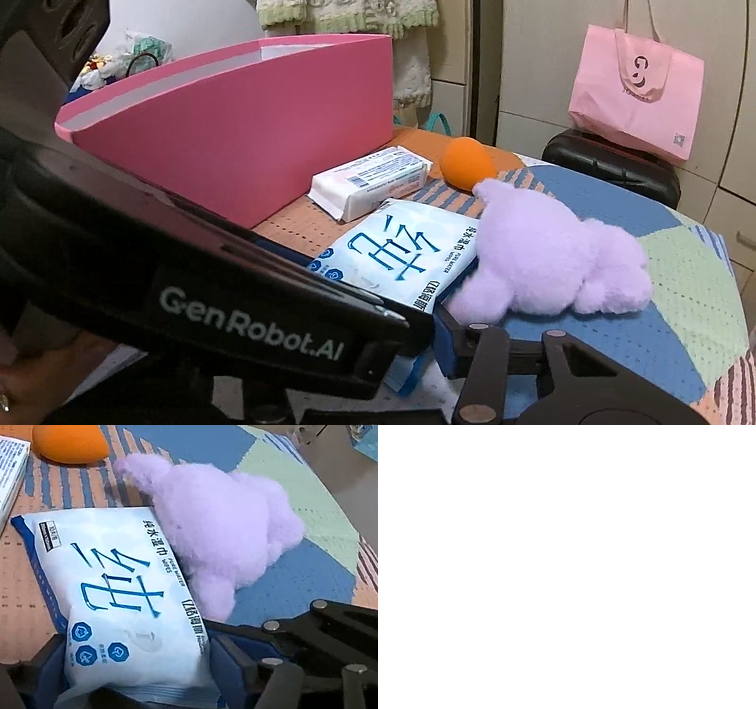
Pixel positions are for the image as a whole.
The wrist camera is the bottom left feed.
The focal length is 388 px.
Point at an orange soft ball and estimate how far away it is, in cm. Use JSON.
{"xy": [69, 435], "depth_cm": 23.6}
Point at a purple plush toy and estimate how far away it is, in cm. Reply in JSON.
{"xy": [216, 525], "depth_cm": 19.5}
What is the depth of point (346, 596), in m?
0.237
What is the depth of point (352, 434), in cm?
75.6
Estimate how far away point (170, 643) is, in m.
0.148
